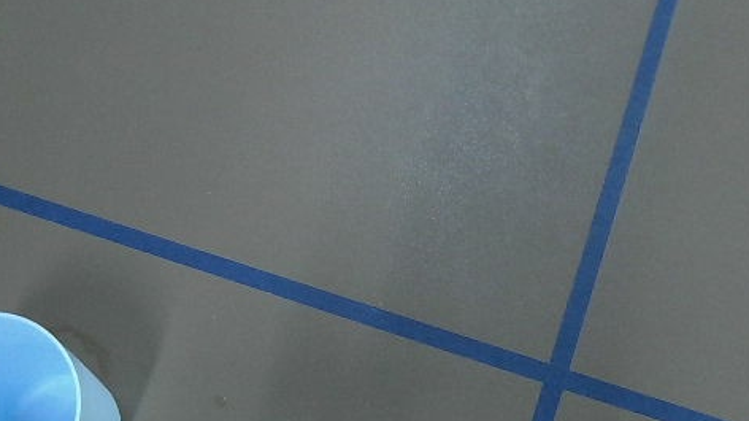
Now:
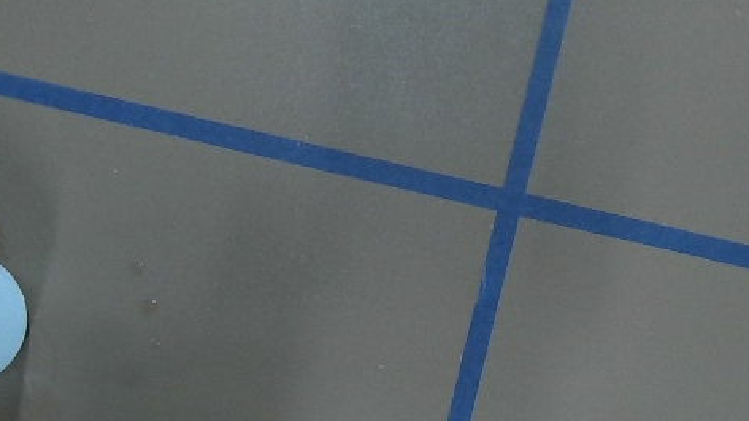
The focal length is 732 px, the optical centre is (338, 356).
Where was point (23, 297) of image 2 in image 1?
[119, 417]
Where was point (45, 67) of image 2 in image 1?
[167, 227]
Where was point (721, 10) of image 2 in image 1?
[746, 231]
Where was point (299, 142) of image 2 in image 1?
[373, 308]
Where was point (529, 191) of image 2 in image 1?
[573, 368]
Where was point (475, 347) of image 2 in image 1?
out of view
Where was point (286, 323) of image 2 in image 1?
out of view
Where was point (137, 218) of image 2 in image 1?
[226, 358]
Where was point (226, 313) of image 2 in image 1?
out of view
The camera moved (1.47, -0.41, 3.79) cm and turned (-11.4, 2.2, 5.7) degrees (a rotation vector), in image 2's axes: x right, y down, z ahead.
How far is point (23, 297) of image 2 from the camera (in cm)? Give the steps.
Same point in image 1: (119, 417)
Lens distortion: small
Without the rotation = (119, 417) rotated by (11.4, -2.2, -5.7) degrees = (88, 294)
Disparity in x = 88 − 23 = 65 px
Pixels from centre = 88 − 338 = -250 px
Depth = (focal length × move right − pixels from centre × move ahead) ÷ disparity = (732 × 1.47 − (-250) × 3.79) ÷ 65 = (1076.04 − (-947.5)) ÷ 65 = 2023.54 ÷ 65 = 31.1 cm
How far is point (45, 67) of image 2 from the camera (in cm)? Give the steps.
Same point in image 1: (167, 227)
Lens distortion: small
Without the rotation = (167, 227) rotated by (11.4, -2.2, -5.7) degrees = (106, 88)
Disparity in x = 106 − 45 = 61 px
Pixels from centre = 106 − 338 = -232 px
Depth = (focal length × move right − pixels from centre × move ahead) ÷ disparity = (732 × 1.47 − (-232) × 3.79) ÷ 61 = (1076.04 − (-879.28)) ÷ 61 = 1955.32 ÷ 61 = 32.1 cm
